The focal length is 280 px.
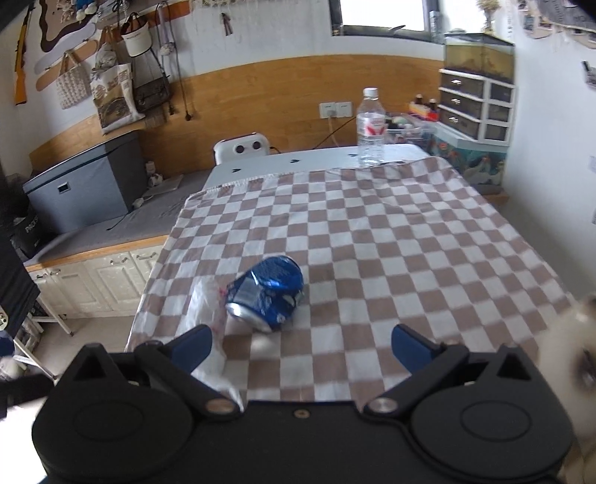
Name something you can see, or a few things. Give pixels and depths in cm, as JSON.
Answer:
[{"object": "bag", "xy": [205, 309], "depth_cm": 30.5}, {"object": "can", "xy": [266, 292], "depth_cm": 32.2}]

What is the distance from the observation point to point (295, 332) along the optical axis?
32.8 centimetres

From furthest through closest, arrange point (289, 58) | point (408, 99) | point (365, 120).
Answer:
point (408, 99), point (289, 58), point (365, 120)

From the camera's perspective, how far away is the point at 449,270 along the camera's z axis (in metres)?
0.380

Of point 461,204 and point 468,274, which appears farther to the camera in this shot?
point 461,204

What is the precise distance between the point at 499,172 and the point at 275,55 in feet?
3.865

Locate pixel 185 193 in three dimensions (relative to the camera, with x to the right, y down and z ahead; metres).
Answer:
(-0.551, -0.300, 1.183)

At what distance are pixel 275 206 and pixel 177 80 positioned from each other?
108.9cm

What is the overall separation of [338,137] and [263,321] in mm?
1256

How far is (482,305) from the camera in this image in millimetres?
322

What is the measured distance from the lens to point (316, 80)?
1166mm

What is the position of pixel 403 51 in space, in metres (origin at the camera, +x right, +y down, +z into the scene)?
(0.517, -1.076, 1.079)

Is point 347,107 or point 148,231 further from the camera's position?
point 347,107

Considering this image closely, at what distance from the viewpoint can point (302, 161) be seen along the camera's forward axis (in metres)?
0.771

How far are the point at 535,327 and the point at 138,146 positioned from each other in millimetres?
1672

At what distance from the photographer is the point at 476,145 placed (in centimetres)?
89.3

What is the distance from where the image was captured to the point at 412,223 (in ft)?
1.573

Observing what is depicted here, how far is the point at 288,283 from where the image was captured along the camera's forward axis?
0.337m
